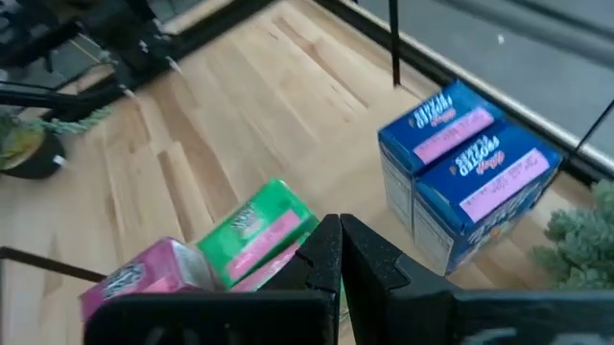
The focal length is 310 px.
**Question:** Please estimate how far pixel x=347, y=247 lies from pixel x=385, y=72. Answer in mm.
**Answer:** Around 441 millimeters.

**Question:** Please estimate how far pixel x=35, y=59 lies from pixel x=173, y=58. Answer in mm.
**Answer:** Around 510 millimeters.

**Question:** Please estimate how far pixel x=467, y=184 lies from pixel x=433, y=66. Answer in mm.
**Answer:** Around 315 millimeters.

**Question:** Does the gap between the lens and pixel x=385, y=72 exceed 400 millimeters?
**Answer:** Yes.

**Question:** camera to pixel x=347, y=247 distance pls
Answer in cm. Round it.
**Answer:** It's about 9 centimeters away.

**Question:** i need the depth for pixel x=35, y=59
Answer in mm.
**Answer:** Roughly 848 millimeters from the viewpoint.

